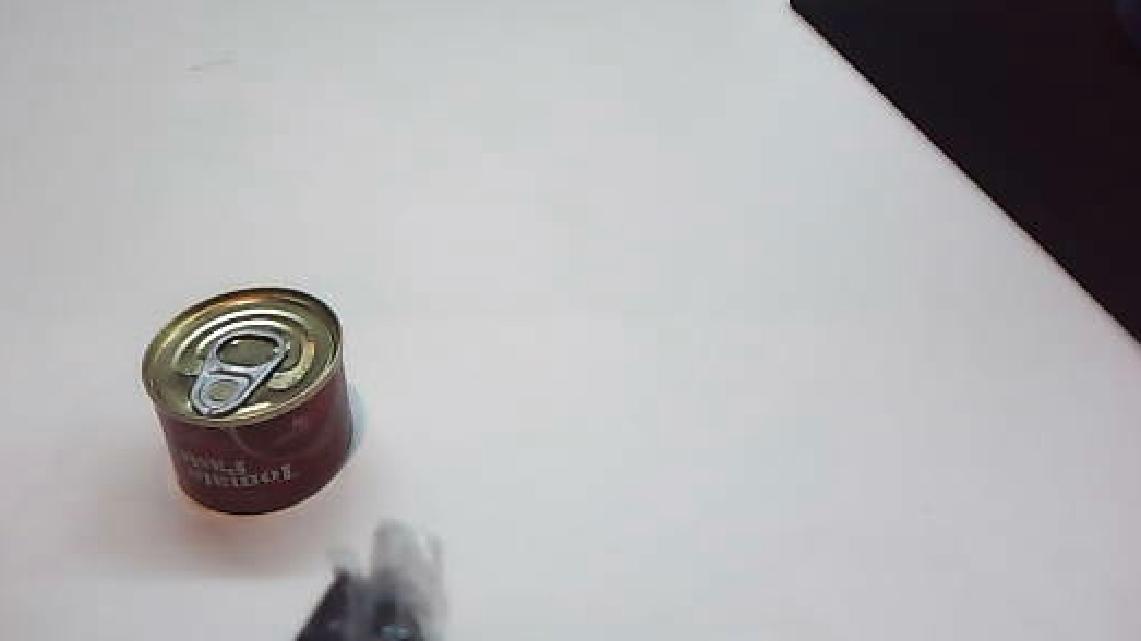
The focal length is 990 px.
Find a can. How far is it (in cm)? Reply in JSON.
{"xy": [241, 369], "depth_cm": 26.9}
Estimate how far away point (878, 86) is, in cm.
45.9
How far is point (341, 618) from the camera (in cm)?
8.5
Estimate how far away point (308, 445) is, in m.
0.27
